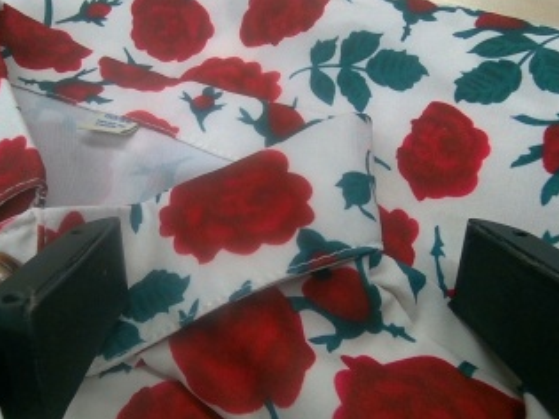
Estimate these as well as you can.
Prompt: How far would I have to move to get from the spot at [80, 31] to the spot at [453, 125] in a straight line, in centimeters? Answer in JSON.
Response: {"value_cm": 14.2}

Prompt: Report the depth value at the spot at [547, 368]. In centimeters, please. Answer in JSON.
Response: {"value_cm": 7.2}

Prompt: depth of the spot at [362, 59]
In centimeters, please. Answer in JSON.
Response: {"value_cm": 14.0}

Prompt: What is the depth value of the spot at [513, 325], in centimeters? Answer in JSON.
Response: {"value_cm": 7.8}

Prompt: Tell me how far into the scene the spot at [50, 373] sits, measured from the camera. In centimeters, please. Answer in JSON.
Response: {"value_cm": 6.0}

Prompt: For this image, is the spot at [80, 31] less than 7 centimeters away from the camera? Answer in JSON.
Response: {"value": false}

